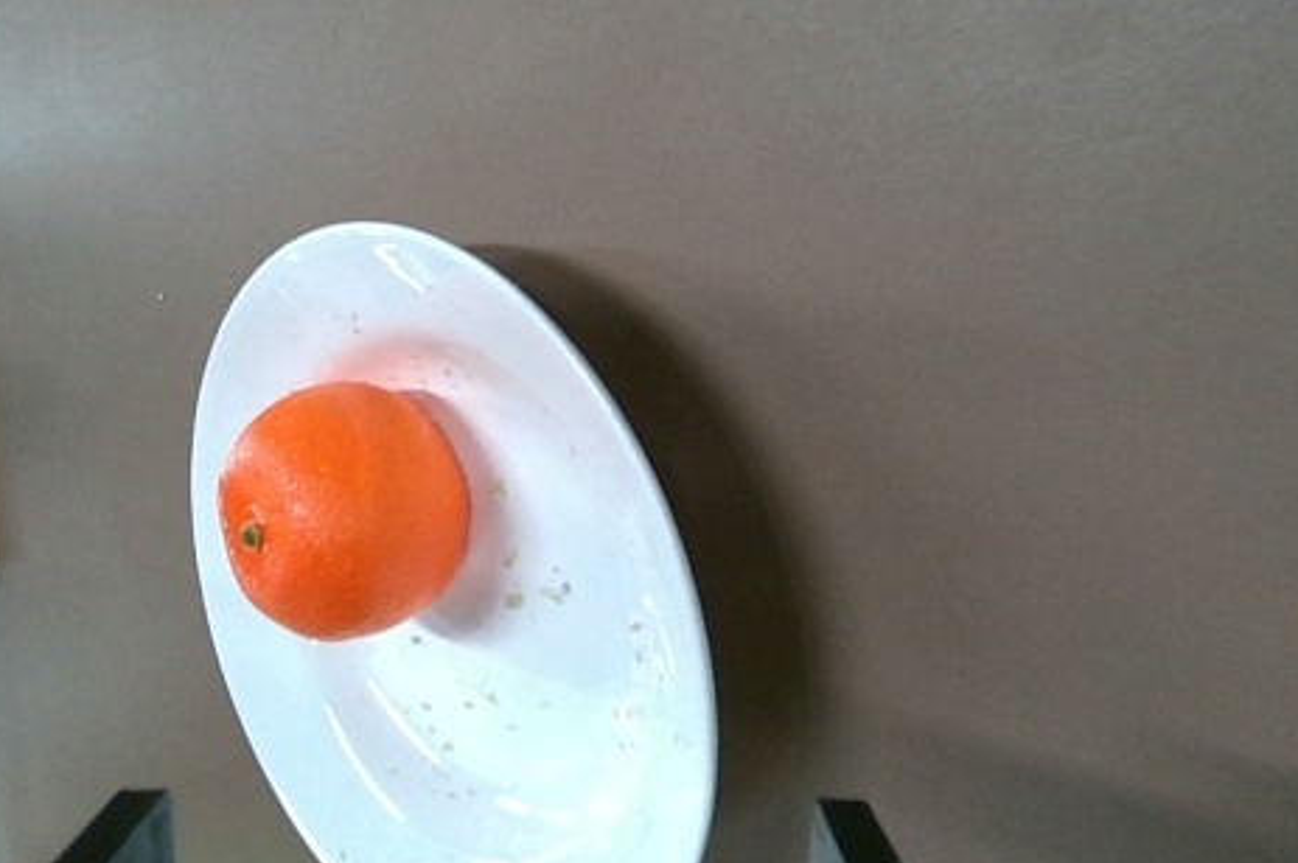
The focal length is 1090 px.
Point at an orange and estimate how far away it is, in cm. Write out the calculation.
Location: (346, 505)
Edge pixels: (317, 385), (372, 631)
Span in pixels = √((372 − 317)² + (631 − 385)²) = 252 px
Real span ≈ 7.0 cm
Distance = focal length × real span / span in pixels = 1090 × 7.0 / 252 = 30.3 cm
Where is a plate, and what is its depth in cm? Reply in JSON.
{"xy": [494, 766], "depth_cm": 33.1}
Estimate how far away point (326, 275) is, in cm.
30.5
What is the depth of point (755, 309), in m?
0.251
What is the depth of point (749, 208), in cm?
24.6
